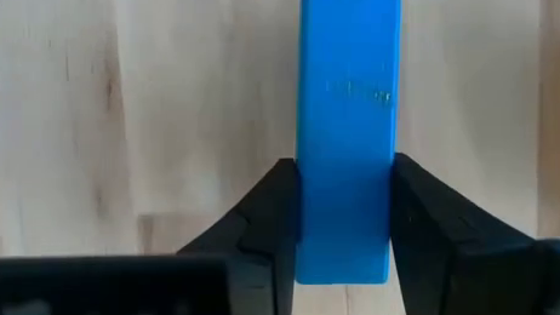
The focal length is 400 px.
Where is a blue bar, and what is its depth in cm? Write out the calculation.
Position in the image: (350, 12)
Edge pixels: (297, 132), (394, 135)
Span in pixels = sqrt((394 - 297)^2 + (135 - 132)^2) = 97 px
True span: about 2.3 cm
Depth = focal length * true span / span in pixels = 400 * 2.3 / 97 = 9.5 cm
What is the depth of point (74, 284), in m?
0.037
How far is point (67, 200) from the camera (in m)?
0.130
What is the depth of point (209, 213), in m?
0.133
